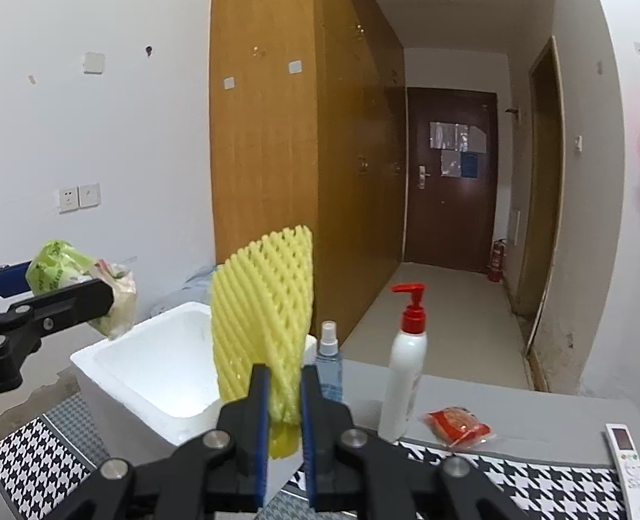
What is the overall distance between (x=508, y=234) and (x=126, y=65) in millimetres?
3589

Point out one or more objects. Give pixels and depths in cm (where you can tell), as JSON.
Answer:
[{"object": "yellow foam net", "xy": [267, 320]}, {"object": "houndstooth desk", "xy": [528, 495], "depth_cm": 25.7}]

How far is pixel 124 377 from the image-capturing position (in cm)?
28.6

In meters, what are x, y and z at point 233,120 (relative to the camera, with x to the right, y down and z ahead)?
(-0.403, -0.688, 1.492)

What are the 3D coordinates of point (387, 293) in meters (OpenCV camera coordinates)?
(0.605, 0.295, 2.942)

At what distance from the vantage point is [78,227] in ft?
3.176

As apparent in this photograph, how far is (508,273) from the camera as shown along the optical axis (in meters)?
2.998

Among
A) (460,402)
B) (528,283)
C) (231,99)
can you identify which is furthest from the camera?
(528,283)

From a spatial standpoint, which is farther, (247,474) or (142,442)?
(142,442)

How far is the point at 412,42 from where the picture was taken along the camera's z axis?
3073mm

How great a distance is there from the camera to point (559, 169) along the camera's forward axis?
176.0cm

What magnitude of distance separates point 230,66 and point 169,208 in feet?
2.534

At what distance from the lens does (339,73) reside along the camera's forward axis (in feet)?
5.007

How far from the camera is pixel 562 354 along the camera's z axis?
1289mm

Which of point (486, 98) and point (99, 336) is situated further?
point (486, 98)

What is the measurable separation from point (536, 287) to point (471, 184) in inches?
58.77

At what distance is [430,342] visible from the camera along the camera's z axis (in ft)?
6.944

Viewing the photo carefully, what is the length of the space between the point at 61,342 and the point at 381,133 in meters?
2.417
